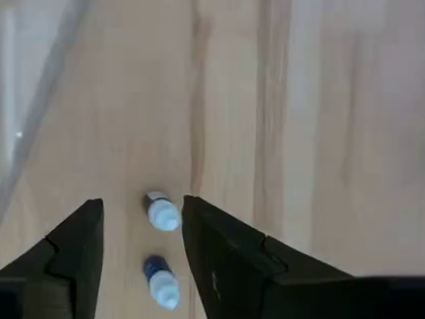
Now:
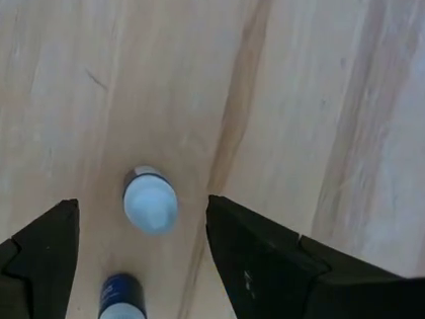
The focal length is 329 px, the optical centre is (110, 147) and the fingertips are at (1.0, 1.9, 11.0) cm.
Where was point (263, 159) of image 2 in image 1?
[217, 175]
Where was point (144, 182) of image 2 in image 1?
[158, 204]
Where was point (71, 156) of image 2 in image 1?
[107, 191]
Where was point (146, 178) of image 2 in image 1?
[159, 202]
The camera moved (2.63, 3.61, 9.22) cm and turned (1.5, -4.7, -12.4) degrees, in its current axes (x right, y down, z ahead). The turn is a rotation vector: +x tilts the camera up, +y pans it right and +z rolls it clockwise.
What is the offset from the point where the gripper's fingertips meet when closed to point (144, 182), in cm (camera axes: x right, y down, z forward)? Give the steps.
In image 1: (158, 204)
Lens distortion: small
With the camera's turn undone = (158, 204) rotated by (-1.5, 4.7, 12.4) degrees = (171, 226)
Disparity in y = 226 - 182 = 44 px
Pixels from centre = 226 - 147 = 79 px
Depth = (focal length × move down - pixels from centre × move ahead) / disparity = (329 × 3.61 - 79 × 9.22) / 44 = (1187.69 - 728.38) / 44 = 459.31 / 44 = 10.4 cm
Right of the camera = (x - centre x) × depth / focal length = (144 - 110) × 10.4 / 329 = 1.1 cm
Down from the camera = (y - centre y) × depth / focal length = (182 - 147) × 10.4 / 329 = 1.1 cm
Offset = (right, down, depth) - fingertips = (1.1, 1.1, 10.4) - (1.0, 1.9, 11.0) = (0.1, -0.8, -0.6) cm
Between the fingers? yes
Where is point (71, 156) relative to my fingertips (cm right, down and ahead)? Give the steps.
In image 1: (107, 191)
Lens distortion: small
With the camera's turn undone = (107, 191) rotated by (-1.5, 4.7, 12.4) degrees = (123, 201)
Disparity in x = 123 - 71 = 52 px
Pixels from centre = 123 - 110 = 13 px
Depth = (focal length × move right - pixels from centre × move ahead) / disparity = (329 × 2.63 - 13 × 9.22) / 52 = (865.27 - 119.86) / 52 = 745.41 / 52 = 14.3 cm
Right of the camera = (x - centre x) × depth / focal length = (71 - 110) × 14.3 / 329 = -1.7 cm
Down from the camera = (y - centre y) × depth / focal length = (156 - 147) × 14.3 / 329 = 0.4 cm
Offset = (right, down, depth) - fingertips = (-1.7, 0.4, 14.3) - (1.0, 1.9, 11.0) = (-2.7, -1.5, 3.3) cm
Between the fingers? no
